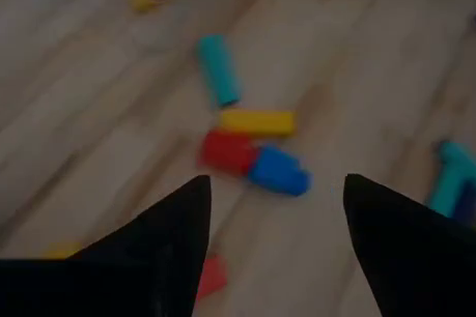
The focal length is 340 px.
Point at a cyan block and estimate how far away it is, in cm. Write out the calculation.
Position in the image: (218, 67)
Edge pixels: (207, 34), (229, 105)
Size in pixels = sqrt((229 - 207)**2 + (105 - 34)**2) = 74 px
Physical size ~ 8.0 cm
Distance from the camera = focal length * physical size / size in pixels = 340 * 8.0 / 74 = 36.8 cm
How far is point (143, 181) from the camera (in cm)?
30.8
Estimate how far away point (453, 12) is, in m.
0.483
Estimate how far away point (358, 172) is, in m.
0.369
